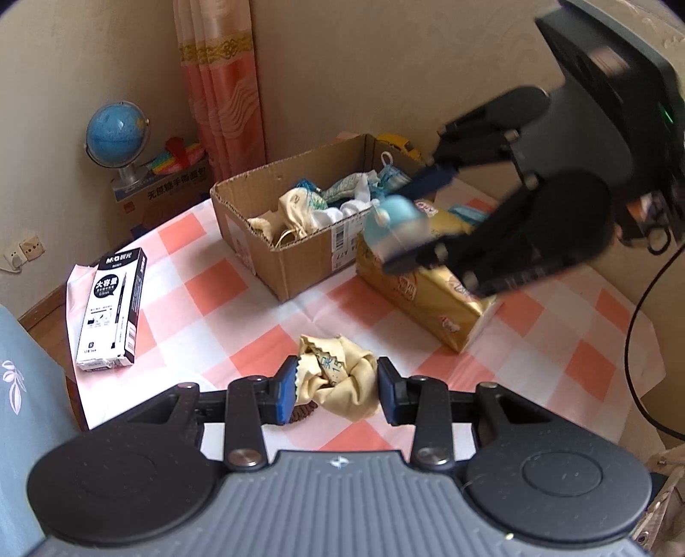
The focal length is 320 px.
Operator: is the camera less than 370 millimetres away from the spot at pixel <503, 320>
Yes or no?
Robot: Yes
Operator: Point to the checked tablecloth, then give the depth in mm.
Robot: <239, 283>, 323 millimetres
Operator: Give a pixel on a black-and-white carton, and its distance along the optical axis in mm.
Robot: <112, 309>, 274 millimetres
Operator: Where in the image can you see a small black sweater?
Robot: I can't answer that: there isn't a small black sweater in the photo.
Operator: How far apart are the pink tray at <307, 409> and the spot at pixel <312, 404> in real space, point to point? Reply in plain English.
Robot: I'd need a view that shows the pink tray, and this one doesn't.
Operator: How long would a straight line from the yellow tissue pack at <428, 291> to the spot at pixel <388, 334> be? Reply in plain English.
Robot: I get 56 millimetres.
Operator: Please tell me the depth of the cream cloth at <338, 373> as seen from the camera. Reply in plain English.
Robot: About 142 millimetres from the camera.
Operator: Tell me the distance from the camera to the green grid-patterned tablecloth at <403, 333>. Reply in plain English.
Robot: No green grid-patterned tablecloth in view, so I can't say.
